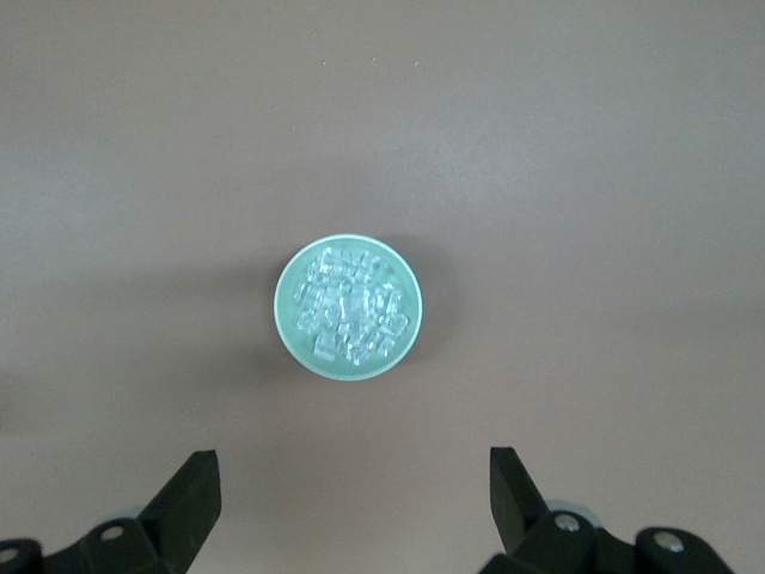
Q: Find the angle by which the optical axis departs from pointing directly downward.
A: 9 degrees
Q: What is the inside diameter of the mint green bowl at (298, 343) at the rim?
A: 12.8 centimeters
